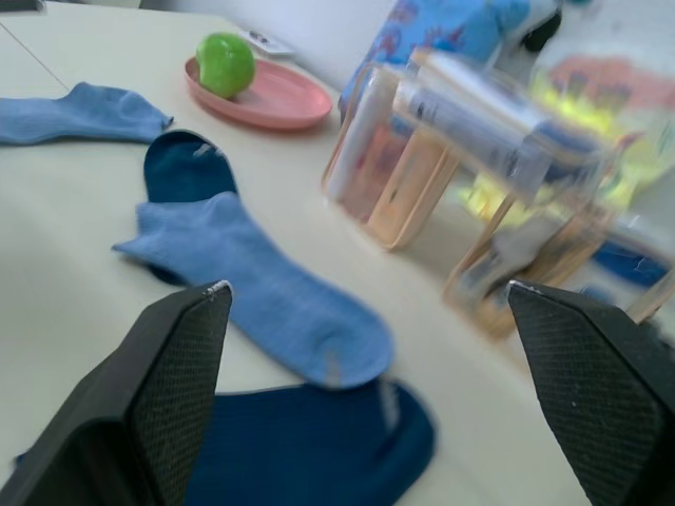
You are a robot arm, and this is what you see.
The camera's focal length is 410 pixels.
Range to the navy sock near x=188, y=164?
That's 38.4 centimetres.

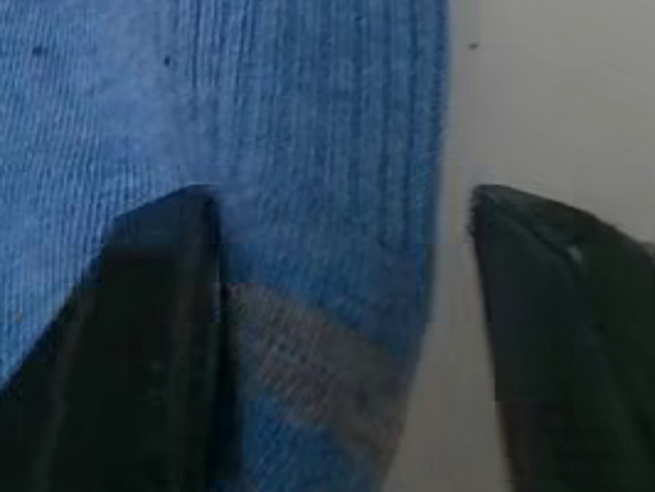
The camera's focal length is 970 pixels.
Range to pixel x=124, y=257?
That's 8.3 centimetres.

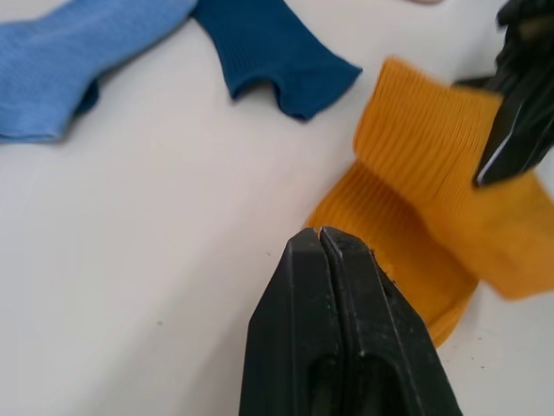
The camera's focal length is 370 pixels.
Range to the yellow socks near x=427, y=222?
That's 14.1 centimetres.

